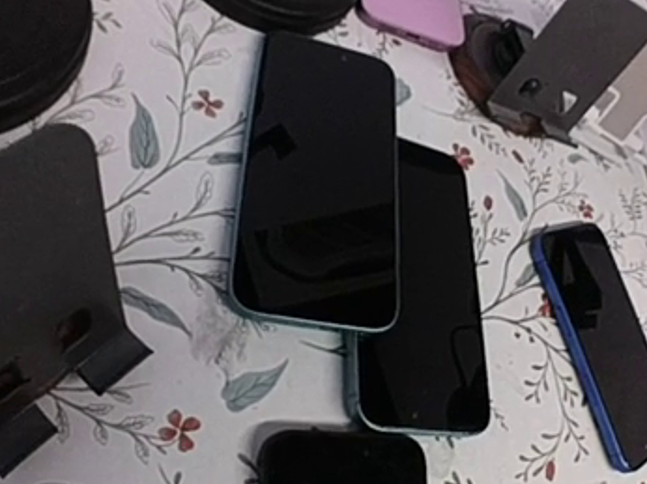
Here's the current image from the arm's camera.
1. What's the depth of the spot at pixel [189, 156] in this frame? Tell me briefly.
Depth: 10.4in.
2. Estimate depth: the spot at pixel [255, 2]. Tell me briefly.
Looks like 11.7in.
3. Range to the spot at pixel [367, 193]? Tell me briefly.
Close to 11.0in.
